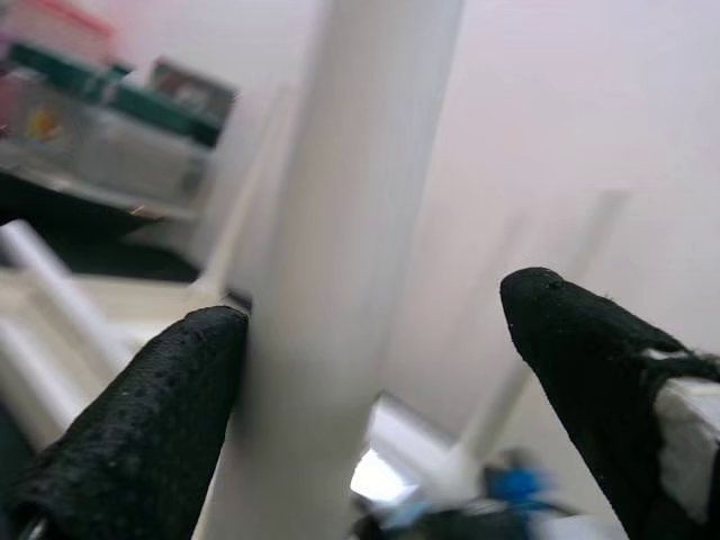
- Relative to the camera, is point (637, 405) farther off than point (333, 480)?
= No.
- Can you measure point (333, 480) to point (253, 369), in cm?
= 2.9
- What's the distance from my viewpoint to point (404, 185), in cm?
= 9.1
